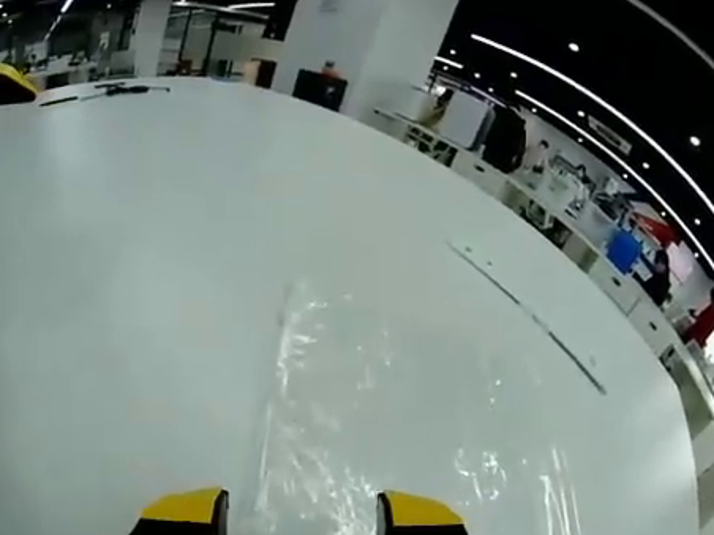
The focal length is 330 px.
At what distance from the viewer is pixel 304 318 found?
217mm

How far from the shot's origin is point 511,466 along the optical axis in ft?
0.585

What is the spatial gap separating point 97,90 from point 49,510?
1.208 meters

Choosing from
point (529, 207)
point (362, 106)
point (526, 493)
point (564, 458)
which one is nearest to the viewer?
point (526, 493)

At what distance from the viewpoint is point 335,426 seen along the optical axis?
0.159 m

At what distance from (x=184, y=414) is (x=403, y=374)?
13.8 centimetres

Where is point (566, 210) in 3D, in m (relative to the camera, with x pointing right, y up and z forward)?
(1.388, 0.436, 1.870)

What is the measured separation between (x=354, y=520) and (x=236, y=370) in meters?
0.100

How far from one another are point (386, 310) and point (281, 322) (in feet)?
0.290

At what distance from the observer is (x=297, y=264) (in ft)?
0.869

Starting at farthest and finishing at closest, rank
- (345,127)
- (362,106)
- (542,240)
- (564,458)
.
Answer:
(362,106) → (345,127) → (542,240) → (564,458)

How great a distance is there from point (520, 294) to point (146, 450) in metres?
0.434

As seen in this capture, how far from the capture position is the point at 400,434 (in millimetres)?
170

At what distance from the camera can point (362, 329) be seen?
0.757 ft

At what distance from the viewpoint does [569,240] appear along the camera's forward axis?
11.930 ft

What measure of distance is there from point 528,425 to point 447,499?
11.3 centimetres

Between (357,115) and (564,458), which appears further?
(357,115)

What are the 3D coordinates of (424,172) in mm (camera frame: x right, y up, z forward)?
(161, 224, 750)

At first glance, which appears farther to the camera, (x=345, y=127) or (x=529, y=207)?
(x=529, y=207)

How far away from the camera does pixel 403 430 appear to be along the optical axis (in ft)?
0.568

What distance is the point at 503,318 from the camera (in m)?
0.333

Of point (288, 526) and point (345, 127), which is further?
point (345, 127)

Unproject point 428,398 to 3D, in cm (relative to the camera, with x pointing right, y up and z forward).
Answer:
(4.9, -8.2, 20.1)
